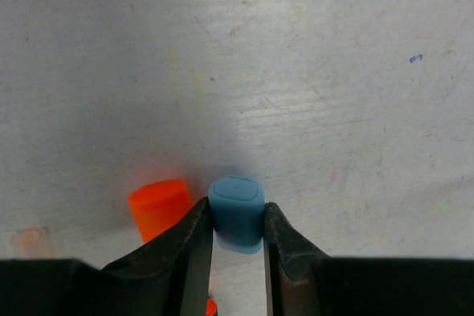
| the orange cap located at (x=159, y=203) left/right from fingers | Left by 3.4 cm. |
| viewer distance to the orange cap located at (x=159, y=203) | 13.7 cm. |
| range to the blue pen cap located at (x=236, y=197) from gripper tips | 2.0 cm. |
